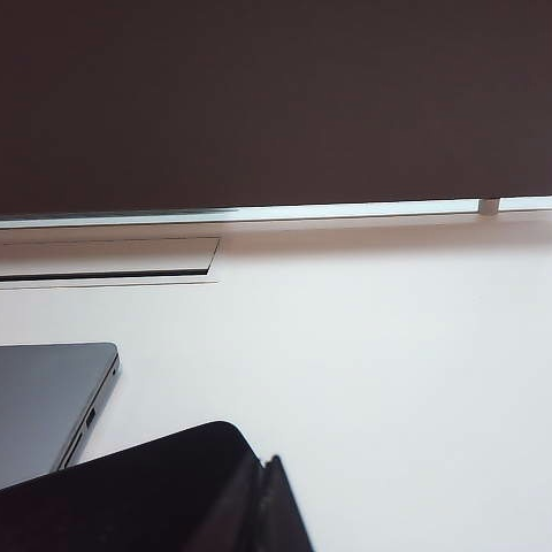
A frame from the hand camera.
left or right of the jaws: the phone seen at (x=101, y=496)
Answer: Left!
Going 0.19 m along the direction the fingers point: short of the phone seen at (x=101, y=496) still?
Answer: no
